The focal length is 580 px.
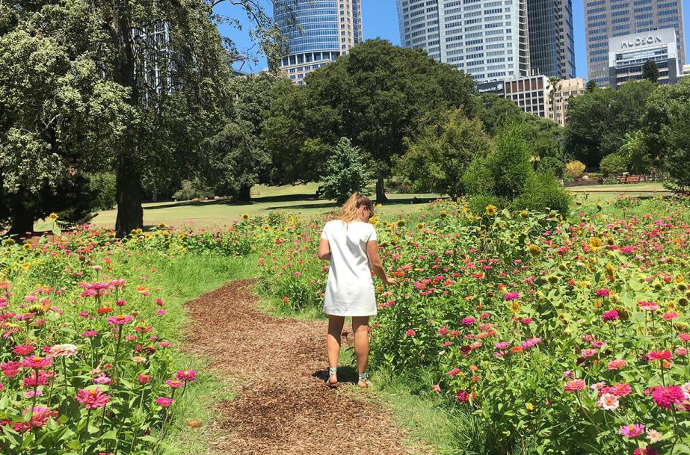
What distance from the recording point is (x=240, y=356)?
18.2ft

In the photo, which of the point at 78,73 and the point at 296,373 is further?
the point at 78,73

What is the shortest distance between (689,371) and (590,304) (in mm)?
1118

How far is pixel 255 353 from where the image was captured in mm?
5658

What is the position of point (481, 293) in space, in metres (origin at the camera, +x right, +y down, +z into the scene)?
(1.09, 0.52, 4.57)

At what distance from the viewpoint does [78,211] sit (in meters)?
18.4

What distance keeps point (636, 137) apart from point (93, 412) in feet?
210

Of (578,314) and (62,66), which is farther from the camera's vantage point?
(62,66)

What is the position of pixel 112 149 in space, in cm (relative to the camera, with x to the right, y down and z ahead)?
(-588, -197, 1477)

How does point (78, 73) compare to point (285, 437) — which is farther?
point (78, 73)

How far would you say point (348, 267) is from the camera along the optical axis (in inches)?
179

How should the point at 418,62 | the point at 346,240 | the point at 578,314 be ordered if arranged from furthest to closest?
the point at 418,62, the point at 346,240, the point at 578,314

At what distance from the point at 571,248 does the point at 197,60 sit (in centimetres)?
1272

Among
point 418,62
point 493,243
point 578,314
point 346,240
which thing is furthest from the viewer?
point 418,62

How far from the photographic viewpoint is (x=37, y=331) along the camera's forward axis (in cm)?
434

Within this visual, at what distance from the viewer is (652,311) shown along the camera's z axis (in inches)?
127

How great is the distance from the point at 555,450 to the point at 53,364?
241 centimetres

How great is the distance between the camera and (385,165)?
3853 cm

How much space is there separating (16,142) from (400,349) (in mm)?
12765

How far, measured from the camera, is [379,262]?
456 cm

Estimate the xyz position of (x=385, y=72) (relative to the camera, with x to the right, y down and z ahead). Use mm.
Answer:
(2749, -10558, 39290)

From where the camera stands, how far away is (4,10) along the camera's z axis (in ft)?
48.4

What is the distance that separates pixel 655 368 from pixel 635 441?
632 mm
